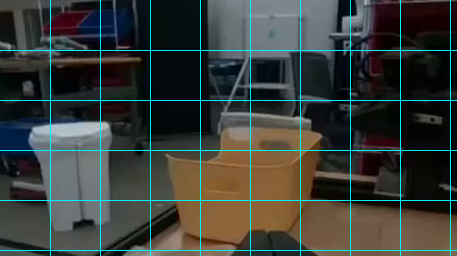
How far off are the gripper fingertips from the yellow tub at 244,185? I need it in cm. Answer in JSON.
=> {"answer_cm": 42.9}
